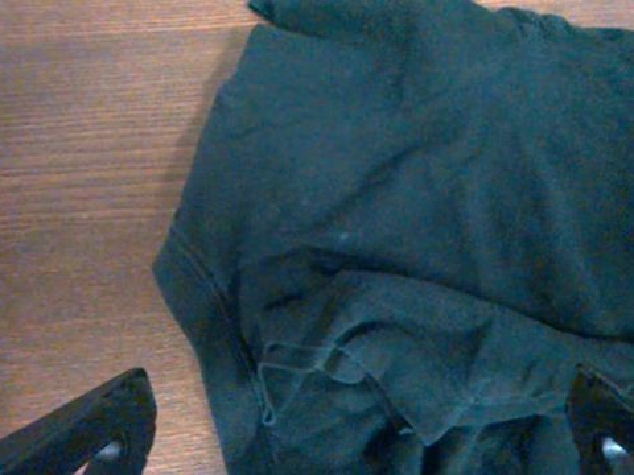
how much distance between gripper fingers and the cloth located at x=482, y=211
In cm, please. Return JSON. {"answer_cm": 13.5}
